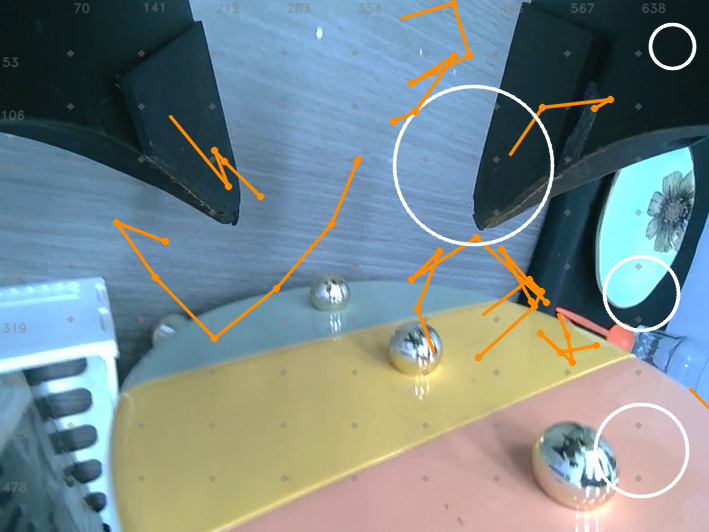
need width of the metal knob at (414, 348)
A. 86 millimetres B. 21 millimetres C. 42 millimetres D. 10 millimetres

B

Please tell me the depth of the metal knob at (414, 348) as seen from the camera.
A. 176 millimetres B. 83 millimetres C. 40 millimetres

A

